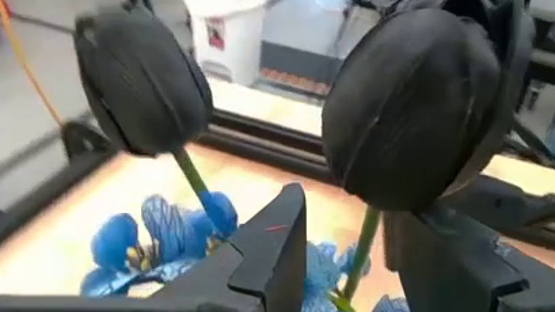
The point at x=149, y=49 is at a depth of 0.118 m.
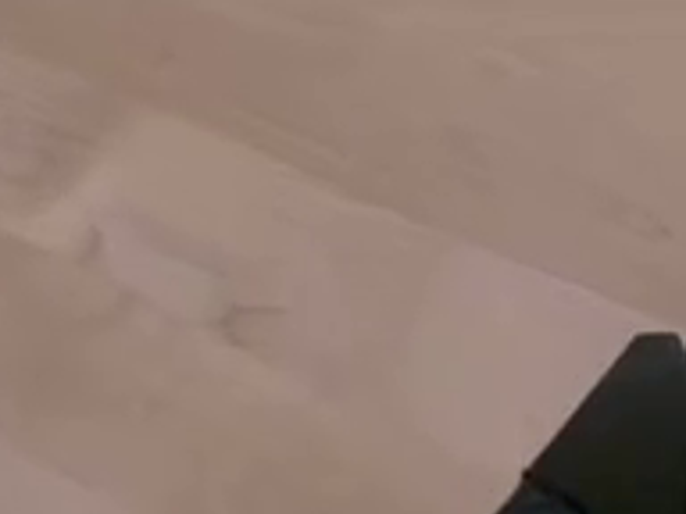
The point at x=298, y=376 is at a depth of 0.294 m.
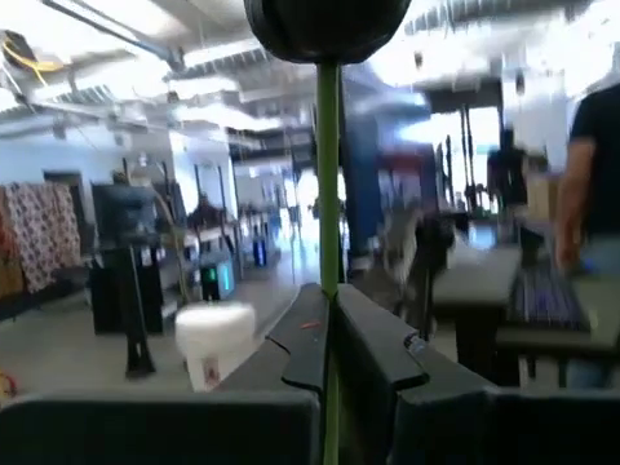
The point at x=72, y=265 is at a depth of 5.376 m.
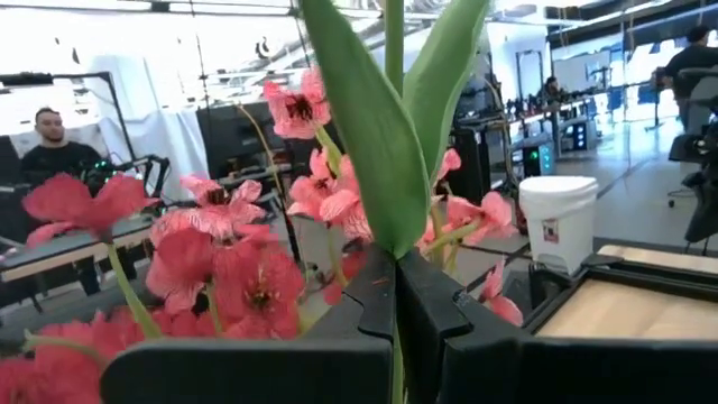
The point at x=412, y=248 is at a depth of 0.102 m.
